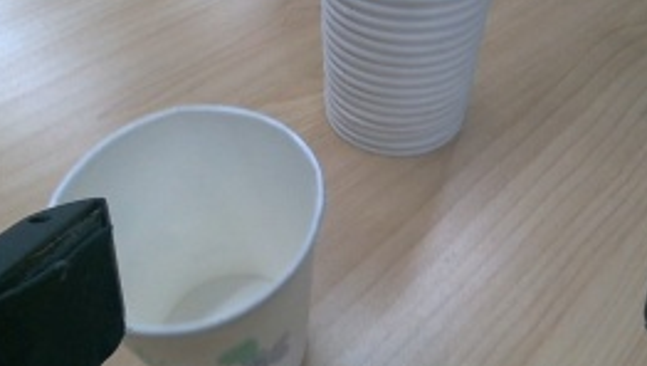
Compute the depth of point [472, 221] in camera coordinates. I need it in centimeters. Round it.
The camera is 23 centimeters from point [472, 221].
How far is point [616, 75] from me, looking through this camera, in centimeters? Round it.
It's about 30 centimeters away.
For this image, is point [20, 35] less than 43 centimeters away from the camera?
Yep.
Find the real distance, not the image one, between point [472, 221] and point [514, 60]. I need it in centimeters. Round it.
Around 13 centimeters.
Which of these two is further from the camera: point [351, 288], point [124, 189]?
Point [351, 288] sits farther back.
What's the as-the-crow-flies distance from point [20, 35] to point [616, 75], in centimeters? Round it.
About 35 centimeters.
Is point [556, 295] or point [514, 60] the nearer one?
Pretty sure it's point [556, 295].
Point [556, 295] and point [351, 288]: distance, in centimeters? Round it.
Around 8 centimeters.
